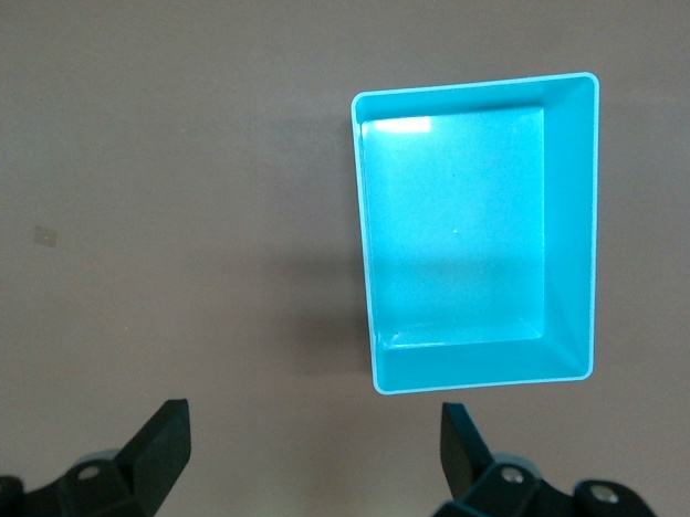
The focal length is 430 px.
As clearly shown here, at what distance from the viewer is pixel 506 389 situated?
0.570 metres

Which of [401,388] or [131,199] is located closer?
[401,388]

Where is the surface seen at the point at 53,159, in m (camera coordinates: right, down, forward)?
(-0.361, -0.123, 0.527)

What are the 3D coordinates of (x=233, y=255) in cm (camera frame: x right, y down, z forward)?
(-14.1, -0.4, 54.5)

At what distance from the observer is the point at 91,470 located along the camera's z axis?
107mm

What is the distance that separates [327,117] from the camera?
20.16 inches

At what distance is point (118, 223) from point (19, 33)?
244 millimetres

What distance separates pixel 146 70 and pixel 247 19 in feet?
0.441

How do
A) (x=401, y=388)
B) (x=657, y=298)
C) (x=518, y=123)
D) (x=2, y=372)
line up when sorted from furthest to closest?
(x=2, y=372)
(x=657, y=298)
(x=518, y=123)
(x=401, y=388)

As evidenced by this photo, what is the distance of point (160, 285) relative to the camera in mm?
553

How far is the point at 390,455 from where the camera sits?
1.938 ft

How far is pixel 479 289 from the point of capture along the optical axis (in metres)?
0.548

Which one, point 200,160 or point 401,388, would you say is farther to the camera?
point 200,160

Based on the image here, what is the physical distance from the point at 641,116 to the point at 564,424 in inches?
16.07

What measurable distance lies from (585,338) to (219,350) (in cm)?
44.4

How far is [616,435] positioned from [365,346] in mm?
369

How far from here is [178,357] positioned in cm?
57.1

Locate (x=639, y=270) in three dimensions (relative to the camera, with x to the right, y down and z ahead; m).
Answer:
(0.375, 0.015, 0.538)

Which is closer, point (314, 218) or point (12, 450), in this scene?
point (314, 218)

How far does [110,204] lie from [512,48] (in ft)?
1.718

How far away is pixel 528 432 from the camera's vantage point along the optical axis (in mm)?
581

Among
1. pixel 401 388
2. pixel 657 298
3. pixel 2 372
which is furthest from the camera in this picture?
pixel 2 372

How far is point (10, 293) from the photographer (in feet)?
1.831
